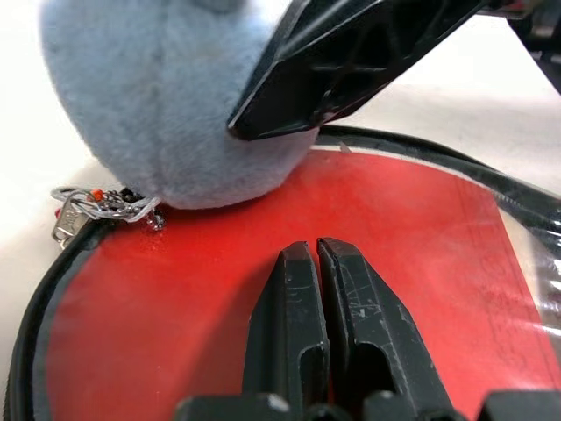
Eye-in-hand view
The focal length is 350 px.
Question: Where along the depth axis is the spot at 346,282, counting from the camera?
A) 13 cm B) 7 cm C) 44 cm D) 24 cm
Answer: B

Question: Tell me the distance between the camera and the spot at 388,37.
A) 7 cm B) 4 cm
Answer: A

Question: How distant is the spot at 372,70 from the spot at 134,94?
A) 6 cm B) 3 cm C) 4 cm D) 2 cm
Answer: A

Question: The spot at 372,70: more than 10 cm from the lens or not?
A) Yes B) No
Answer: B

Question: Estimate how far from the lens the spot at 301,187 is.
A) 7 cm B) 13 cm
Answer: B

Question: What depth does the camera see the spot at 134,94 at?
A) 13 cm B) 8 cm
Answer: B

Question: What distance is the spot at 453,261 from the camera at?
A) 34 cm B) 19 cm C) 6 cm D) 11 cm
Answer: D

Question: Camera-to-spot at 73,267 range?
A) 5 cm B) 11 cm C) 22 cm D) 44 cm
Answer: B

